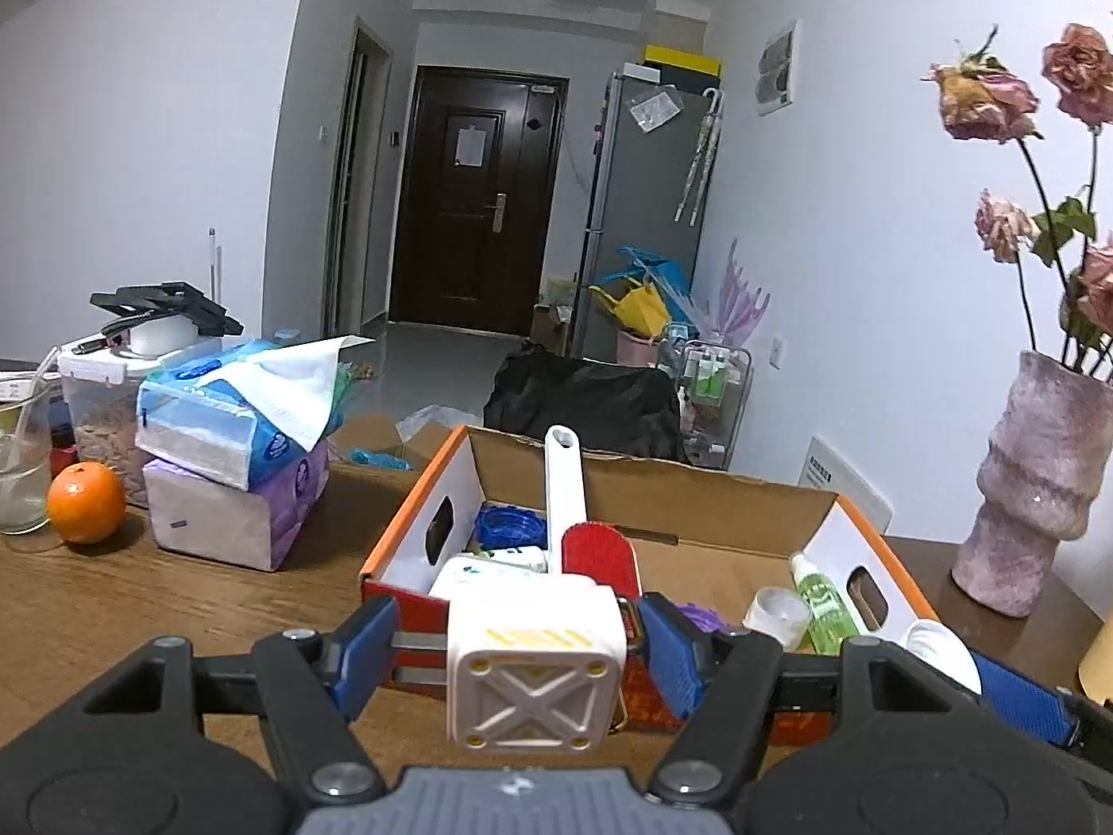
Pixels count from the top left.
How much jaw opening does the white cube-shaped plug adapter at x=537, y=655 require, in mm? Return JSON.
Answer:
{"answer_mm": 37}
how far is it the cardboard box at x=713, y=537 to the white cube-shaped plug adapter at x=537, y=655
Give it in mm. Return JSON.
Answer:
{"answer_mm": 395}
